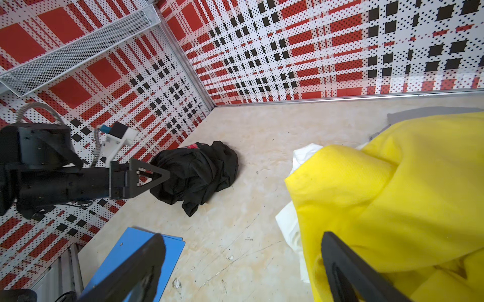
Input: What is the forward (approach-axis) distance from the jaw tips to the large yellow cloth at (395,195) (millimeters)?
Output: It's 57 millimeters.
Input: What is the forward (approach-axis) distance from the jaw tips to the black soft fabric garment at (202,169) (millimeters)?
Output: It's 296 millimeters.
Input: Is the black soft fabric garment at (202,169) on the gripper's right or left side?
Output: The black soft fabric garment at (202,169)? left.
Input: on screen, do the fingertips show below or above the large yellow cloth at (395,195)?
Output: In the photo, the fingertips are below the large yellow cloth at (395,195).
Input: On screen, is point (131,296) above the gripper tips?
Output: No.
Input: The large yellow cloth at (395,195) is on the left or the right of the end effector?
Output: I'd say right.
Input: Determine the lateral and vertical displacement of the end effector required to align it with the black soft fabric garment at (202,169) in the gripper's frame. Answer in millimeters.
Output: You'd move 102 millimeters left and 149 millimeters down.
